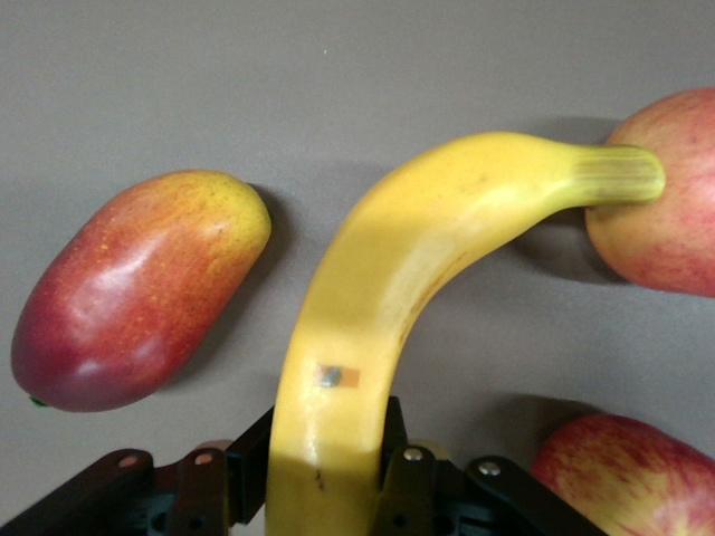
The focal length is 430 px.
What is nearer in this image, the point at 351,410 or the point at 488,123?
the point at 351,410

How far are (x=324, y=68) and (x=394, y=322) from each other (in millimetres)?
140

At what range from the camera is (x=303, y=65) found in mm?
203

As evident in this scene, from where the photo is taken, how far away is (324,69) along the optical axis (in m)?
0.202

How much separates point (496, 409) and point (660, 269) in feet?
0.312

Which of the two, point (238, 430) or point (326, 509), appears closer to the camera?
point (326, 509)

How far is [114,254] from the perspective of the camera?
155mm

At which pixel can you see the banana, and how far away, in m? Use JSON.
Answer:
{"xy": [380, 303], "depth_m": 0.118}

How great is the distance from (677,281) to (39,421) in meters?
0.292

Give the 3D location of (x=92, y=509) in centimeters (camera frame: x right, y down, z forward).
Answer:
(-5.9, 5.2, 9.5)

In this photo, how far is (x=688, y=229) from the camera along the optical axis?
0.137 meters

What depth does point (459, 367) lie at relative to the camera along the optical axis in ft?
0.672

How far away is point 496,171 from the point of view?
12.1 cm

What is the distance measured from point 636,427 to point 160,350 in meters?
0.190

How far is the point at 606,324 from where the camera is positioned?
7.88 inches

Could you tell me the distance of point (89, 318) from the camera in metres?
0.153

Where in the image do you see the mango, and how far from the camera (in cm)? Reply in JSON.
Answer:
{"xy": [134, 290], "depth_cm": 15.6}

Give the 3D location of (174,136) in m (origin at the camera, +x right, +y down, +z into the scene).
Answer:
(-0.090, -0.066, 0.208)

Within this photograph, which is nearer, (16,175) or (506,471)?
(506,471)
